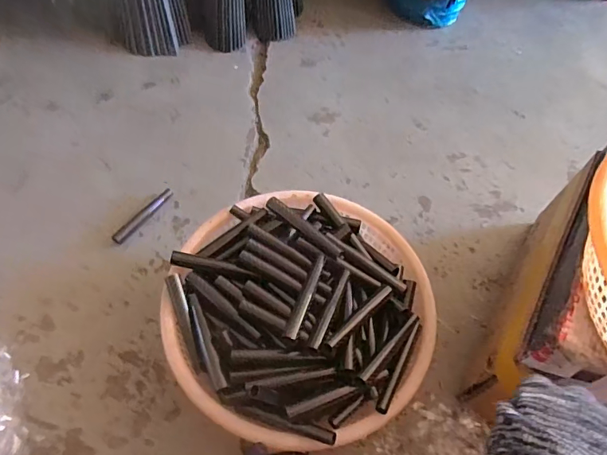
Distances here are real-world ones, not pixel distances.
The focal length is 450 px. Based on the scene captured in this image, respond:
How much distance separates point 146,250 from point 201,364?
0.29m

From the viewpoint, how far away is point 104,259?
32.49 inches

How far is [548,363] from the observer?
1.756ft

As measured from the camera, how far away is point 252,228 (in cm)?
70.1

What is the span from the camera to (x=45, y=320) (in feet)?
2.48

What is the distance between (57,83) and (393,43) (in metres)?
0.85

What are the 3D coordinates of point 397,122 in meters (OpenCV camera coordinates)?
(0.222, -0.247, 1.069)

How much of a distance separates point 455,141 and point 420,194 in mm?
190

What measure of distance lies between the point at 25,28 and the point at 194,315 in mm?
1023

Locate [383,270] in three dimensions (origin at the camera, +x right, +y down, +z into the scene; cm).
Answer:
(12.5, 6.6, 70.7)

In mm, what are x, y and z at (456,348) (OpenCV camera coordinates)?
(266, 212, 791)

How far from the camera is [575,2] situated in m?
1.44

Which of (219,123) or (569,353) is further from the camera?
(219,123)

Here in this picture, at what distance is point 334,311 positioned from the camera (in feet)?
2.09

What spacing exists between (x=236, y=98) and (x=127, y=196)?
367mm

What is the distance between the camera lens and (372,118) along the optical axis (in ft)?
3.51

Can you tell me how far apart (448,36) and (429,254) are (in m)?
0.72

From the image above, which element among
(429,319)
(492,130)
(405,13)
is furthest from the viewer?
(405,13)

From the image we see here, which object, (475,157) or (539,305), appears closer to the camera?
(539,305)

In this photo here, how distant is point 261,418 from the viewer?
60.4 cm

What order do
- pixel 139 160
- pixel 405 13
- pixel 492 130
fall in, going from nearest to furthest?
pixel 139 160, pixel 492 130, pixel 405 13

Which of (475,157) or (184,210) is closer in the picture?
(184,210)

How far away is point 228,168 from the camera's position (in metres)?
0.97
